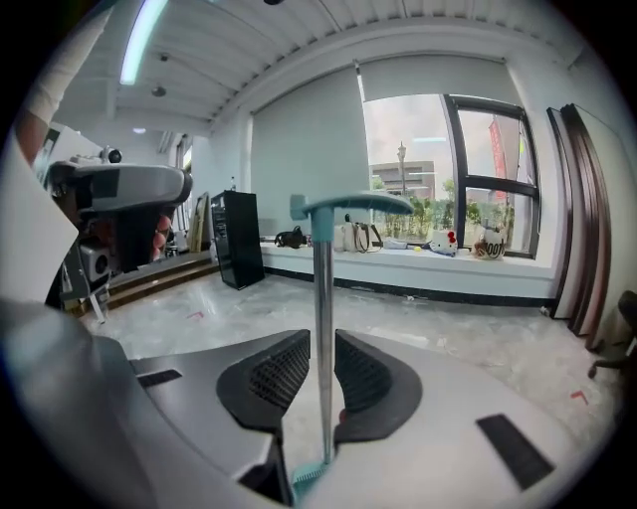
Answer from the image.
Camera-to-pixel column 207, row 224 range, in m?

The depth is 2.75 meters.

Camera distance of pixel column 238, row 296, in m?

I'd say 1.41 meters.

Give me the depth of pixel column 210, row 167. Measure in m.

It's about 2.42 meters away.

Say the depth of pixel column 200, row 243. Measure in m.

2.63 meters from the camera.

